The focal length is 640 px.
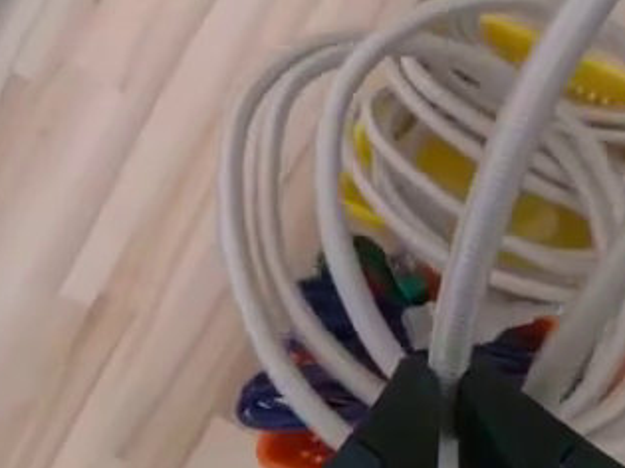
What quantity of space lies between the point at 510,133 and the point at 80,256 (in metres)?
0.35

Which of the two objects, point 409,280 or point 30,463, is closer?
point 409,280

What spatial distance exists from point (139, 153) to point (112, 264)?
0.225ft

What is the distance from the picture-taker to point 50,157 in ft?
1.36

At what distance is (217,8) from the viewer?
0.41m

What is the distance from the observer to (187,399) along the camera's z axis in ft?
1.24

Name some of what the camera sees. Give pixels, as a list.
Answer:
- cream cable (546, 177)

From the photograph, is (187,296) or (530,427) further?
(187,296)

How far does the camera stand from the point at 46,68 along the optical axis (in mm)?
422

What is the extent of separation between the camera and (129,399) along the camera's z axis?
38.5cm

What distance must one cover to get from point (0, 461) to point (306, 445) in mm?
210

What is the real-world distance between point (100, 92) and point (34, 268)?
11.4 cm

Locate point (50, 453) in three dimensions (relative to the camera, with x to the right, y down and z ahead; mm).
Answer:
(-153, 130, 389)

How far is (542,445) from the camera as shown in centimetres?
6.9

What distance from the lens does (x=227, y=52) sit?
0.40 metres

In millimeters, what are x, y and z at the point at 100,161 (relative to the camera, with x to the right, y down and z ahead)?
(-126, -43, 408)

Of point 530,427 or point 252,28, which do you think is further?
point 252,28

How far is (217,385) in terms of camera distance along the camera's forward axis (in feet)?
1.24
